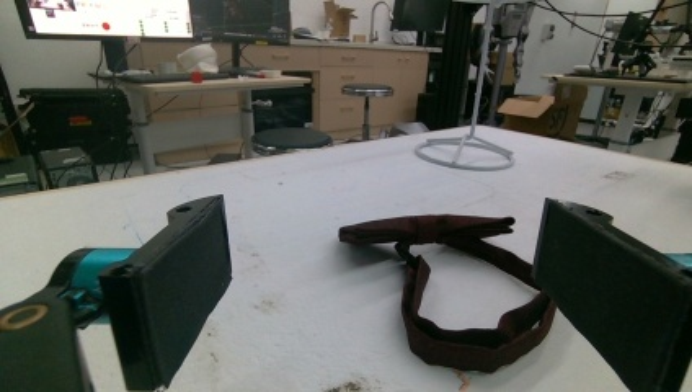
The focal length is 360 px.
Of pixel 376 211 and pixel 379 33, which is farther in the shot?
pixel 379 33

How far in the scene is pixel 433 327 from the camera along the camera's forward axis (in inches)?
6.88

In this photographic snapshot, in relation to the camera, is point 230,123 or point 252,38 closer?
point 252,38

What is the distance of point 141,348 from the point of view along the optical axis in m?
0.060

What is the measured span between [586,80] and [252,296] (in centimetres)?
206.7

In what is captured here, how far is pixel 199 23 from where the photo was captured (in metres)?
1.675

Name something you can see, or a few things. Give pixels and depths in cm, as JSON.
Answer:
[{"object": "loose strap", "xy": [457, 338], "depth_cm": 16.9}]

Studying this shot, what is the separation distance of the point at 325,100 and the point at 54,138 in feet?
6.244

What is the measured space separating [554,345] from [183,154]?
8.452ft

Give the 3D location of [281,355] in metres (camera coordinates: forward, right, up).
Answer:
(0.169, -0.031, -0.076)

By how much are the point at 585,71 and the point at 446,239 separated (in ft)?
7.301

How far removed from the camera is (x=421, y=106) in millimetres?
3375

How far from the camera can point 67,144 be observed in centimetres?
226.8

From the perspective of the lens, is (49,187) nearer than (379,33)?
Yes

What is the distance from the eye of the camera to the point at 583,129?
3317 millimetres

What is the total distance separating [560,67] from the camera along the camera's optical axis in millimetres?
3268

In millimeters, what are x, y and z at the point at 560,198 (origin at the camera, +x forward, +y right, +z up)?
(372, 227, -3)

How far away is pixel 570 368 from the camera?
0.548 ft
